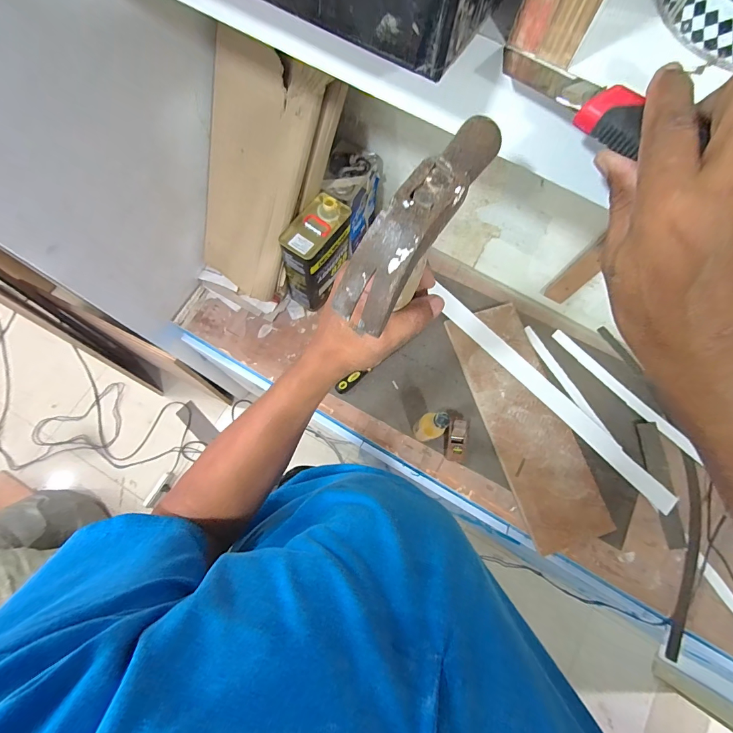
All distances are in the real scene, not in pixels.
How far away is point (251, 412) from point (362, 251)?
0.23 m

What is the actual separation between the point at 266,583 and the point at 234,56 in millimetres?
796

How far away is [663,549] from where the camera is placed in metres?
0.89

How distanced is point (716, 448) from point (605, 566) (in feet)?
2.83

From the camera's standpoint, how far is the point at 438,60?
0.20 metres

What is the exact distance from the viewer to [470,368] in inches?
38.36

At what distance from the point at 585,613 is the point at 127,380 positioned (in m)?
2.31

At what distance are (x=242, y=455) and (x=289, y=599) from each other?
0.15 m

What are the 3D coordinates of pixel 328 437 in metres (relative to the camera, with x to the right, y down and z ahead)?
(-0.177, 0.328, 1.731)

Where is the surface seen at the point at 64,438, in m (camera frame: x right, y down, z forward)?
(-1.411, 0.336, 1.739)

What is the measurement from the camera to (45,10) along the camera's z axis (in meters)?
0.44

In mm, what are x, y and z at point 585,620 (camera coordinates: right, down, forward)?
(931, 1081, 1587)

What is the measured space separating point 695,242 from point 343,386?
0.81m

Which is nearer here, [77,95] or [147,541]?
[147,541]

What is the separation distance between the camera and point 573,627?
5.245 ft

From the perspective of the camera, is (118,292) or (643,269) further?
(118,292)

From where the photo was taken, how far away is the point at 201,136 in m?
0.76

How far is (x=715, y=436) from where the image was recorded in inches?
8.03

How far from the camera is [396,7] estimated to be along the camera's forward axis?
186mm

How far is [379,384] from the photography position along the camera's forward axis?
97.6cm

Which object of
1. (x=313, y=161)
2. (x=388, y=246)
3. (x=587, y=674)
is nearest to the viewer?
(x=388, y=246)

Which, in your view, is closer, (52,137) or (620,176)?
(620,176)

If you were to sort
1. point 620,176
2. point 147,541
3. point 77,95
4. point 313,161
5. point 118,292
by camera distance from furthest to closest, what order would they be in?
point 118,292
point 313,161
point 77,95
point 147,541
point 620,176
